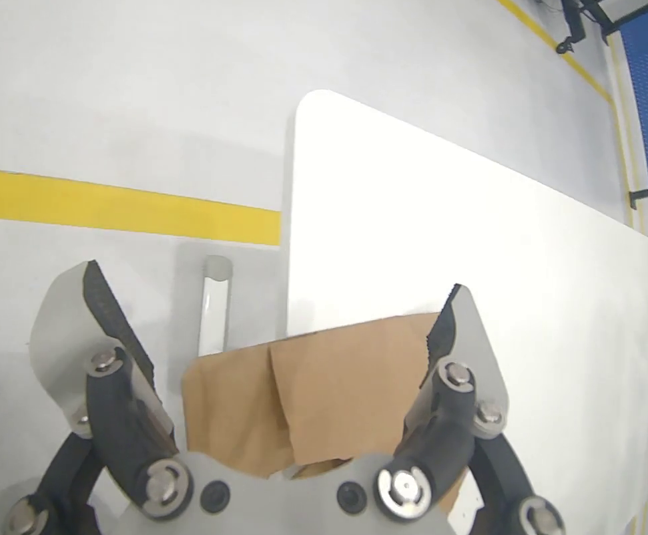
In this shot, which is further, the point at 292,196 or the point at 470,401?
the point at 292,196

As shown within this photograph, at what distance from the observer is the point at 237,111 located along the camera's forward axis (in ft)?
2.813

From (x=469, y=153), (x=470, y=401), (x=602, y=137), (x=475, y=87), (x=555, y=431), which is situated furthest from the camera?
(x=602, y=137)

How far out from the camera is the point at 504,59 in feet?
5.662

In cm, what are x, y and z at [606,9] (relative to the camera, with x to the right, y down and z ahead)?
(240.8, -218.1, 268.5)

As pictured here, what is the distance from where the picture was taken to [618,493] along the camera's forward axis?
577 millimetres

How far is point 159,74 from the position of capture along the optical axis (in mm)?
746

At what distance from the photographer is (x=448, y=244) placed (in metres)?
0.291

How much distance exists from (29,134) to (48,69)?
0.524 ft

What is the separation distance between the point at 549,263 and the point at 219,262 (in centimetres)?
64.0

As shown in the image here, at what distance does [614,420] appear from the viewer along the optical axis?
1.817ft

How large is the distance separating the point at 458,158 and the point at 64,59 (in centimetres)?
85.7

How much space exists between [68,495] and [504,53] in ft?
7.519

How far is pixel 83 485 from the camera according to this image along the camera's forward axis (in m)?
0.068

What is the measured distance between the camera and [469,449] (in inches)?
2.86

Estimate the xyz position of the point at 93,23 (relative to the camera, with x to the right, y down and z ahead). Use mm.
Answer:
(-539, -579, 668)

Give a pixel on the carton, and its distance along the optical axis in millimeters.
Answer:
(334,387), 207 millimeters

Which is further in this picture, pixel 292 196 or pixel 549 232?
pixel 549 232
